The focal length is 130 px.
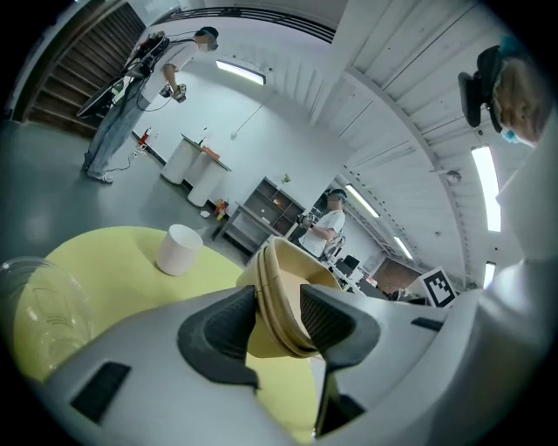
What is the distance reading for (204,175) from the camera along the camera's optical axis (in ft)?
5.275

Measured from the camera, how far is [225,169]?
5.545ft

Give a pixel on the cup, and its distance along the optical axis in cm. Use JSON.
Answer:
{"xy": [179, 250], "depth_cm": 21.5}

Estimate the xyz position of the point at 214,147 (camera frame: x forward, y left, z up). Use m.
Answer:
(1.959, 1.116, 1.314)

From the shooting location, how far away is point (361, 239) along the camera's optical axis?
4139mm

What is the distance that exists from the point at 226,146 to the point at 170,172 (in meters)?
0.993

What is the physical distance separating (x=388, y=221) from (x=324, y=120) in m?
3.021

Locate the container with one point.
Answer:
(283,297)

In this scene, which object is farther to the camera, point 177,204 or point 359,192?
point 359,192

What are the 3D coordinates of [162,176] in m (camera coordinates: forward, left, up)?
(1.568, 1.773, 0.725)

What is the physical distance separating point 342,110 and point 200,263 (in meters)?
2.432

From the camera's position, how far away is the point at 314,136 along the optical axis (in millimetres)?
2036

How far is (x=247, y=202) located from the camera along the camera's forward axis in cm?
205.6

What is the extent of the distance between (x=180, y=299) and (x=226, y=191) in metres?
2.098

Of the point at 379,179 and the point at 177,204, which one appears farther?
the point at 379,179

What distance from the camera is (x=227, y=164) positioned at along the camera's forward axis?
2014 mm

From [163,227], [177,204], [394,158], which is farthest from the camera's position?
[394,158]

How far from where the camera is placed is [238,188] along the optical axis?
2.074m

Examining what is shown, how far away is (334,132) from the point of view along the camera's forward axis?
2041 millimetres
